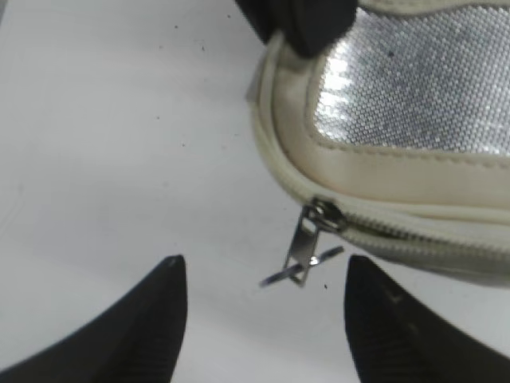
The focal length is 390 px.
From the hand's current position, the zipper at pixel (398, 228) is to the right.
